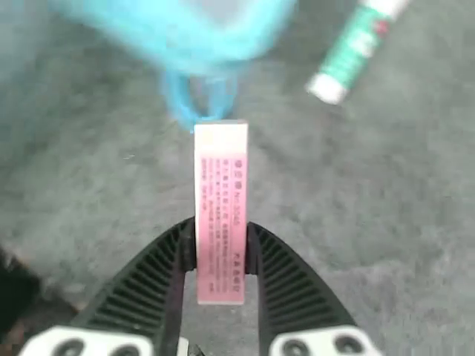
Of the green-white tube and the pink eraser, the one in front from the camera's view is the pink eraser.
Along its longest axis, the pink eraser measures 0.067 m.
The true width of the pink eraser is 0.018 m.
